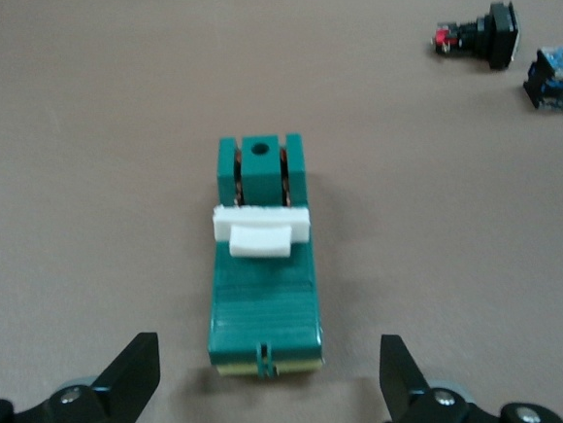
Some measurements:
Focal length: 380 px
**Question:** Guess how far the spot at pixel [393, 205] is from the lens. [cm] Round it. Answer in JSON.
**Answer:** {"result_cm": 22}

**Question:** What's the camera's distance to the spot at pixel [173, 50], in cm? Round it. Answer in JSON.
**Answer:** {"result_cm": 35}

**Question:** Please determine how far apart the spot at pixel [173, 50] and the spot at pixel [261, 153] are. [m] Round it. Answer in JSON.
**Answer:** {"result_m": 0.22}

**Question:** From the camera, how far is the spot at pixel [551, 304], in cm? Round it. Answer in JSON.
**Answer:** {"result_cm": 17}

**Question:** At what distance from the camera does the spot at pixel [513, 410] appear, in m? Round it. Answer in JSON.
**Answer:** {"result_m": 0.10}

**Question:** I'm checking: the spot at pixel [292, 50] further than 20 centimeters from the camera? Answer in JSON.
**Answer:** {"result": true}

